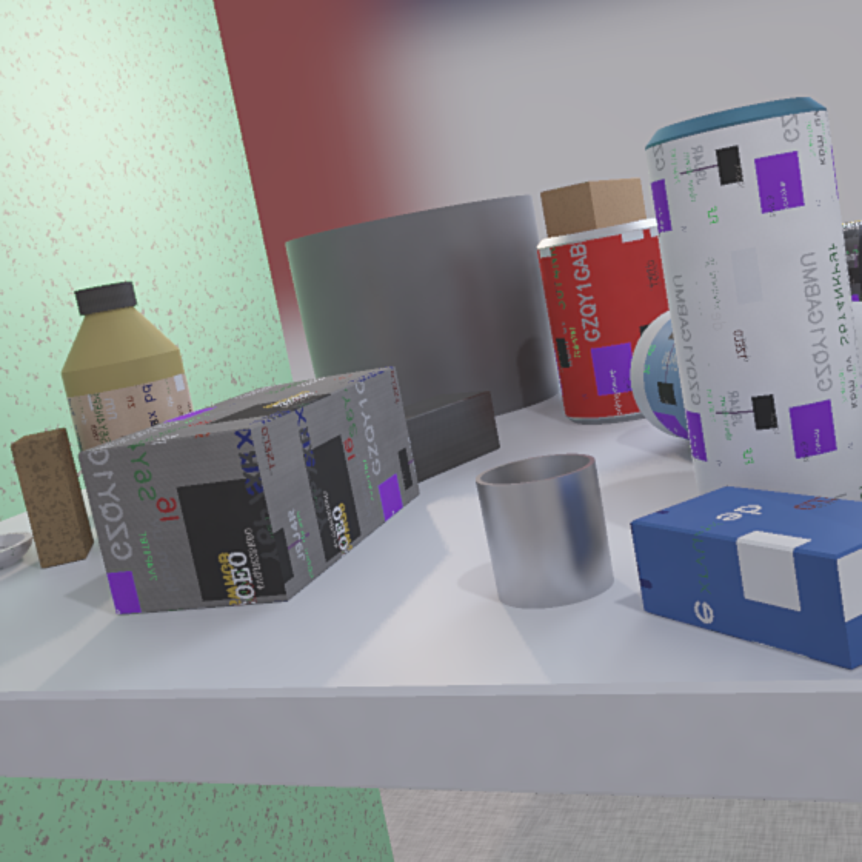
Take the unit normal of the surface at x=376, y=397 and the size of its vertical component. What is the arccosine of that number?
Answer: Approximately 90 deg
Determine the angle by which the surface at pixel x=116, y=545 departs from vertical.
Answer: Approximately 0 deg
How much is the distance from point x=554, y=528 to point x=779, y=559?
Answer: Approximately 7.9 centimeters
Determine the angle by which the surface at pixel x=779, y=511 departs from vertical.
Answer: Approximately 90 deg
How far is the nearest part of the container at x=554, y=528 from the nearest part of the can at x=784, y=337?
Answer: Approximately 3.1 centimeters
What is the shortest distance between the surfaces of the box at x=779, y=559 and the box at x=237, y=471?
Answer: Approximately 13.6 centimeters
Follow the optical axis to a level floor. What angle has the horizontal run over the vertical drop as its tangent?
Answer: Approximately 81 deg
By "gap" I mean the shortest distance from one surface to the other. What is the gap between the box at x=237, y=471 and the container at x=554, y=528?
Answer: Approximately 8.1 centimeters
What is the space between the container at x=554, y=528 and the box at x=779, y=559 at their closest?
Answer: Approximately 2.4 centimeters
